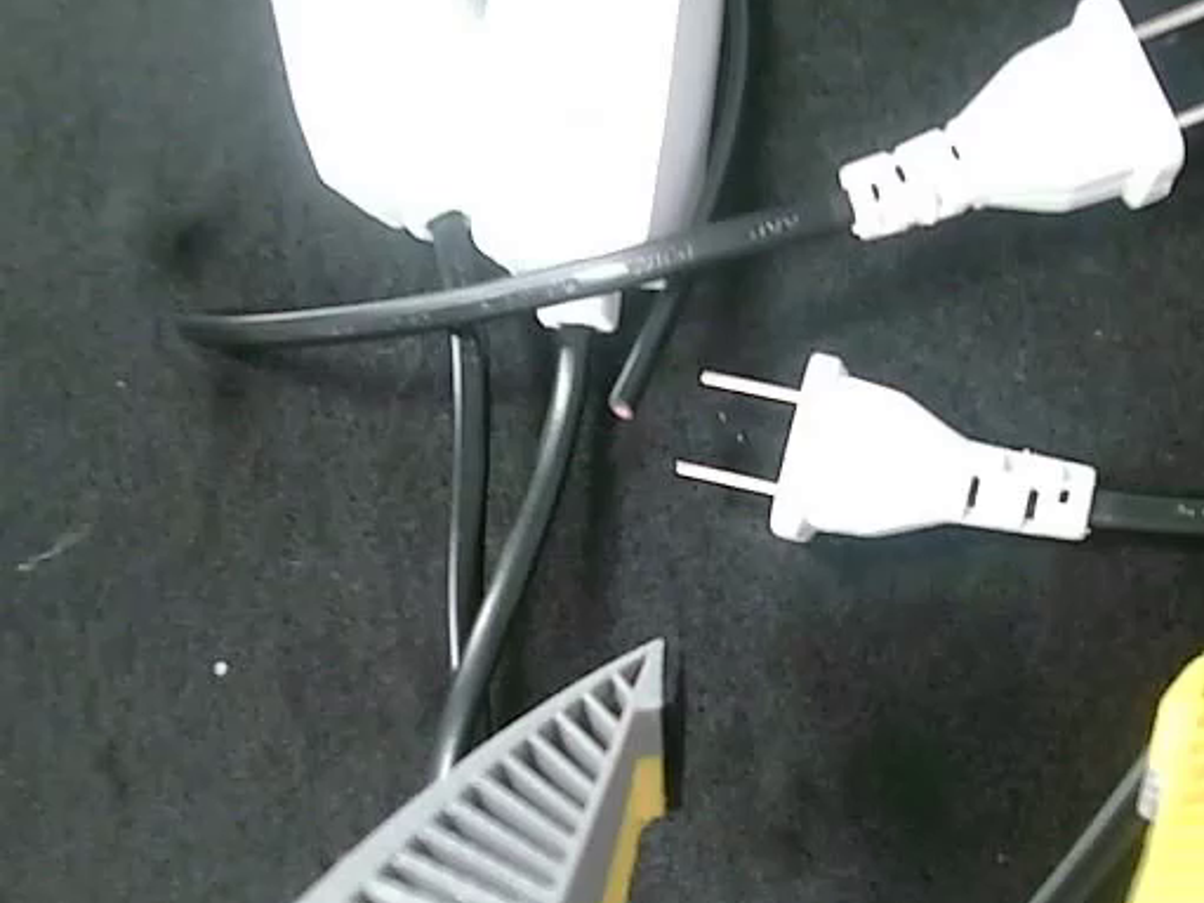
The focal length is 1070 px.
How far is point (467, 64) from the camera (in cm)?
15.8
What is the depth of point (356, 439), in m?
0.17
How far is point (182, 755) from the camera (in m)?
0.18
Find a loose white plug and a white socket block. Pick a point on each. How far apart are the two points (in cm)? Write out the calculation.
Loose white plug: at (910, 460), depth: about 13.7 cm
White socket block: at (495, 76), depth: about 15.2 cm
Gap in the image plane: about 7.9 cm
Depth gap = 15.2 - 13.7 = 1.5 cm
Straight-line distance = sqrt(gap in the image plane^2 + depth gap^2) = sqrt(7.9^2 + 1.5^2) = 8.0 cm
